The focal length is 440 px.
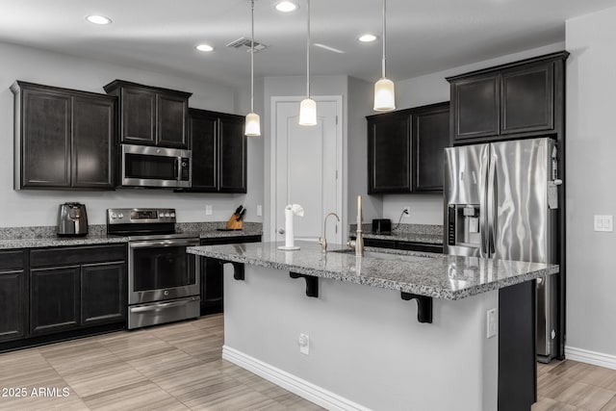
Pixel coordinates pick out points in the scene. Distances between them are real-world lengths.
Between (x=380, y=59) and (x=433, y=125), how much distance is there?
88 centimetres

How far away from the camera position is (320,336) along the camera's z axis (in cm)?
266

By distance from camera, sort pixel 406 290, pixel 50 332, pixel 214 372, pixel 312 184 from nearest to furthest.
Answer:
pixel 406 290 → pixel 214 372 → pixel 50 332 → pixel 312 184

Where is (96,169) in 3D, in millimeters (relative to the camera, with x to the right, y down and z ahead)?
(-2016, -340, 4246)

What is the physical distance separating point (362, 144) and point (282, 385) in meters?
3.13

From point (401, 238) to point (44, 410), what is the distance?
3.23 meters

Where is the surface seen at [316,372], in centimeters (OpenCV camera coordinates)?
(5, 100, 268)

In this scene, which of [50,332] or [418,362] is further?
[50,332]

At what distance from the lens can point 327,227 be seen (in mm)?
5062

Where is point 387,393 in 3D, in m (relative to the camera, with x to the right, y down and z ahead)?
(0.41, 0.97, 2.29)

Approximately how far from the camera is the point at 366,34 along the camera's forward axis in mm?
3852

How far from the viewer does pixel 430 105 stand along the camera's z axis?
183 inches

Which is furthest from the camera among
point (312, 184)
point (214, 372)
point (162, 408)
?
point (312, 184)

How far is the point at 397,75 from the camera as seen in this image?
16.9 feet

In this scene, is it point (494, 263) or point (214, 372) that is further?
point (214, 372)

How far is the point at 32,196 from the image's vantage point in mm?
4156

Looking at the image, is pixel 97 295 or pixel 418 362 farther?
pixel 97 295

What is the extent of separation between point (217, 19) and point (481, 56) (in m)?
2.62

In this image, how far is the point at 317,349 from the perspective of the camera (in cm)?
268

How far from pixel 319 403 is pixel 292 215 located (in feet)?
3.93

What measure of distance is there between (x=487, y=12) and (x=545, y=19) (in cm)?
53

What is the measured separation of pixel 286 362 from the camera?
2896mm

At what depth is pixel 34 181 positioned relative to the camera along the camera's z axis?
154 inches
